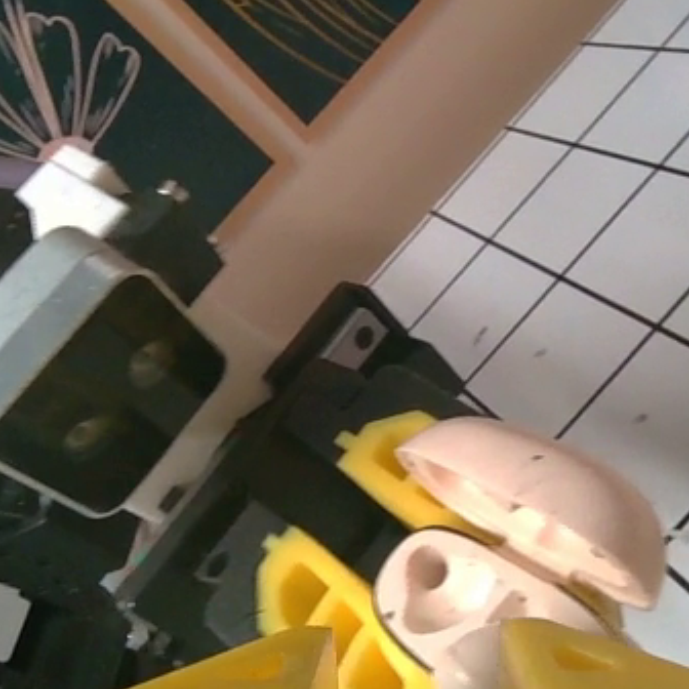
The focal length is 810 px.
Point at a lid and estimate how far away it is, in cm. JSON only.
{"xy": [564, 511], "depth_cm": 11.3}
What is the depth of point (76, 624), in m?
0.454
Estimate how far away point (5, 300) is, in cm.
13.6
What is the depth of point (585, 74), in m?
0.682
